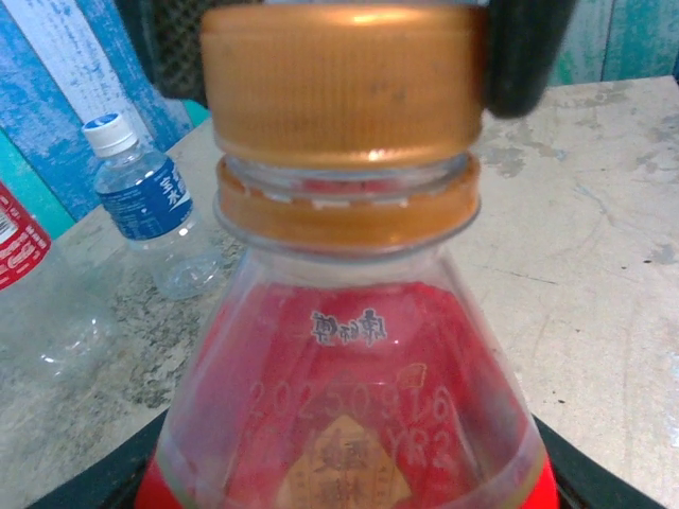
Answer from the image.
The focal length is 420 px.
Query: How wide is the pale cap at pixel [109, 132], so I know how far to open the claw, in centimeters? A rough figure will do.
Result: 3
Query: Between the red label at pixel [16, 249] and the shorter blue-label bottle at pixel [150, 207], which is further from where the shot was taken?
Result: shorter blue-label bottle
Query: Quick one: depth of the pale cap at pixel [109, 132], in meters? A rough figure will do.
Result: 0.29
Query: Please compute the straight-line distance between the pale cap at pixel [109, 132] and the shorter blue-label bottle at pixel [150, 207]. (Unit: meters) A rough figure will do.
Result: 0.06
